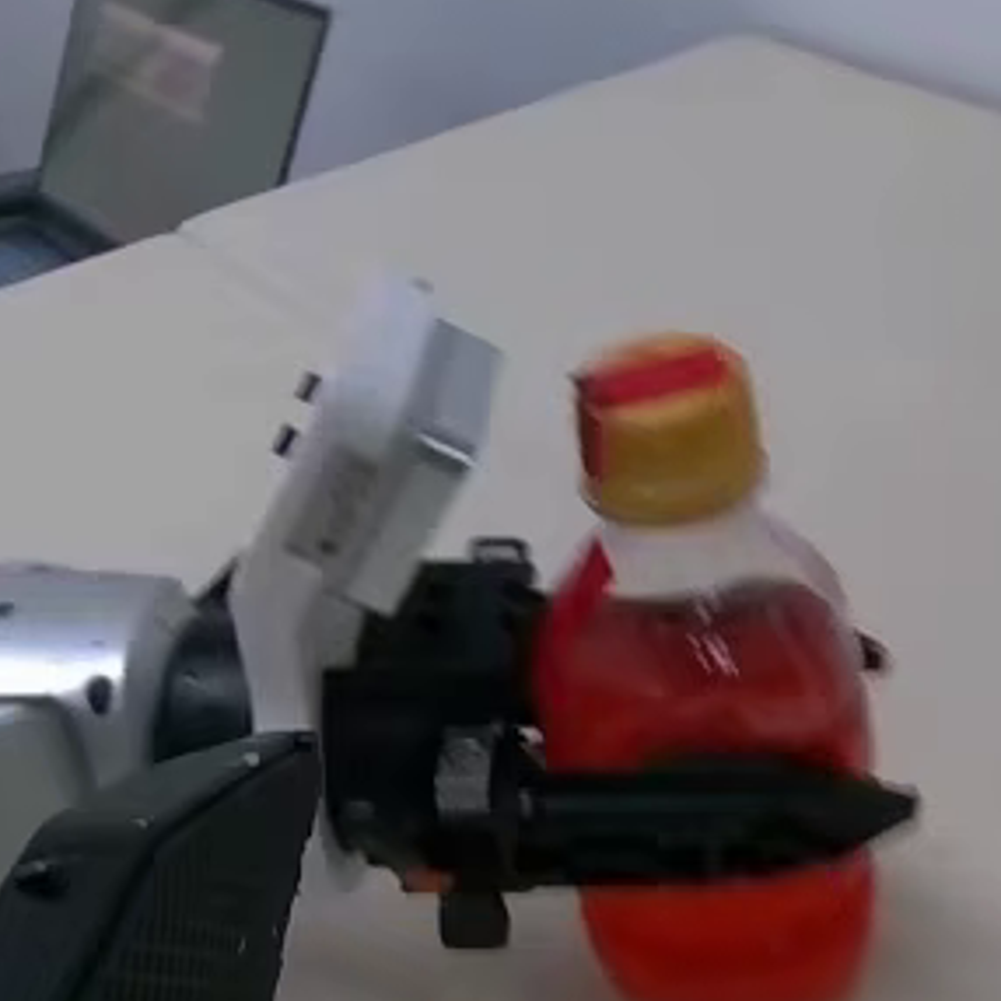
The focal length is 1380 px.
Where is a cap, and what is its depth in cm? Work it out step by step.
Pixel: (670, 418)
Opposite edges: (651, 336), (682, 523)
Apparent size = sqrt((682 - 651)**2 + (523 - 336)**2) = 190 px
Actual size ~ 3.1 cm
Depth = focal length * actual size / apparent size = 1380 * 3.1 / 190 = 22.5 cm
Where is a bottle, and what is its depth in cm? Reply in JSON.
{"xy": [712, 726], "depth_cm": 24.0}
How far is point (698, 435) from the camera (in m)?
0.218
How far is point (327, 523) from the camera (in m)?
0.224
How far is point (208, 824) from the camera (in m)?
0.082
